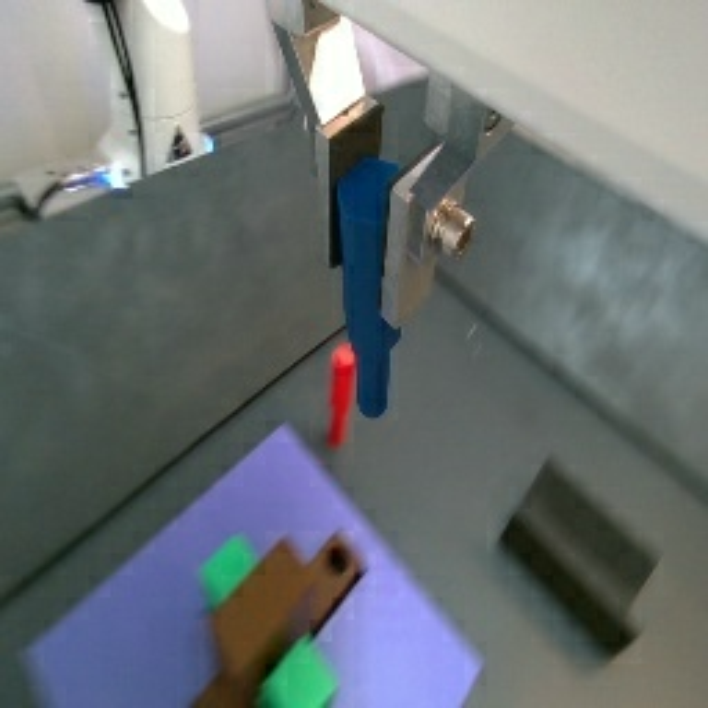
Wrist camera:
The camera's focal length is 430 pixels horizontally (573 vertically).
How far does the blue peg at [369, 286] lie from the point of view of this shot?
Approximately 13.9 centimeters.
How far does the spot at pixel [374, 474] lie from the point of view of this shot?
Approximately 46.9 centimeters.
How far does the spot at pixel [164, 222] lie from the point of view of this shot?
Approximately 44.0 centimeters.
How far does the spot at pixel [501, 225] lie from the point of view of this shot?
Approximately 64.0 centimeters.
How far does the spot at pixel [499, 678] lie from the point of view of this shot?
Approximately 37.0 centimeters.
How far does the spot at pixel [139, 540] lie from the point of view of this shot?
Approximately 39.8 centimeters.
